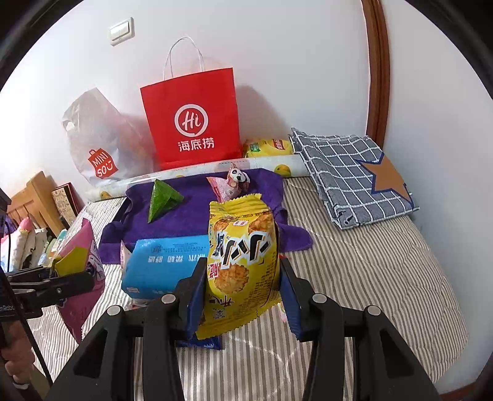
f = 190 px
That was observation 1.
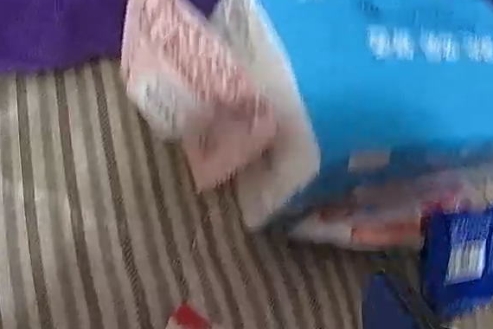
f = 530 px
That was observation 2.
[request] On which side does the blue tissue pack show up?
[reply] right
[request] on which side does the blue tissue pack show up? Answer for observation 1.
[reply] left
